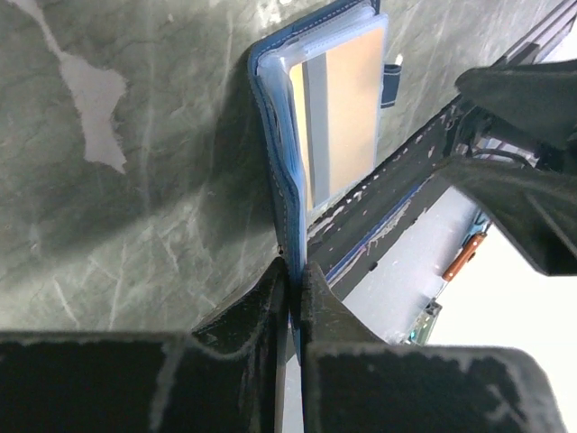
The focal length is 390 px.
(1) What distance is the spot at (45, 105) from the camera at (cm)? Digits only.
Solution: 10.8
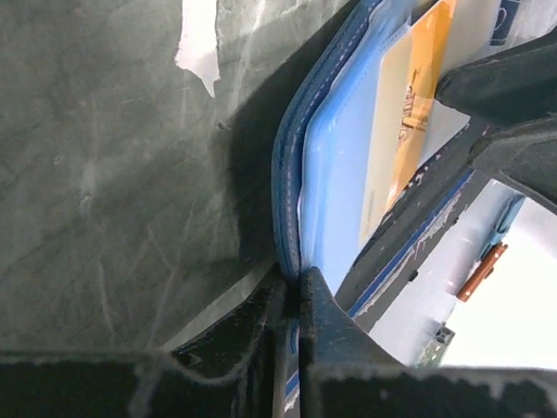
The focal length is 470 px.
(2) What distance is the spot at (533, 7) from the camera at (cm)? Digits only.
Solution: 28.4
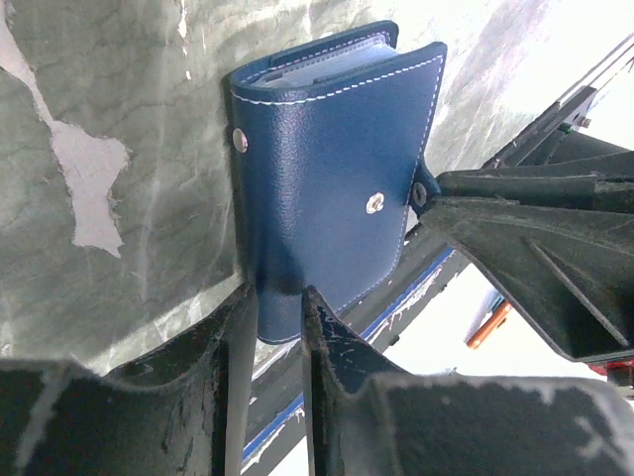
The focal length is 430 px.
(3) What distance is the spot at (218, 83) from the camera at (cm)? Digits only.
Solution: 11.2
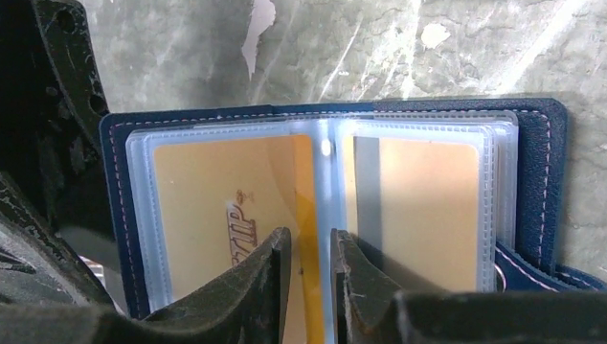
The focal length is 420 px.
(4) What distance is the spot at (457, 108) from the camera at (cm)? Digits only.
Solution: 11.5
